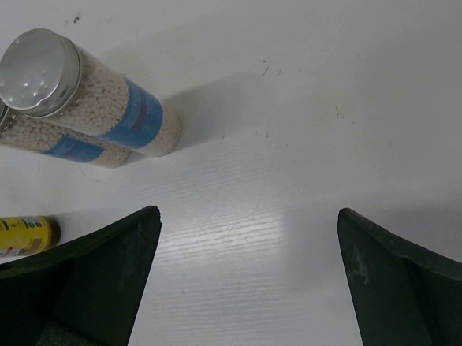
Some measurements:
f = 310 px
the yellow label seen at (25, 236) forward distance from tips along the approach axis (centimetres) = 7.3
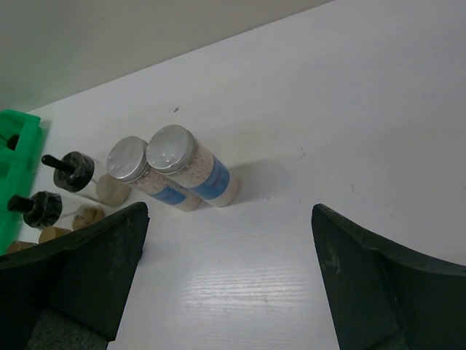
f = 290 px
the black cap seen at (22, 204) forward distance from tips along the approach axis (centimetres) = 14.7
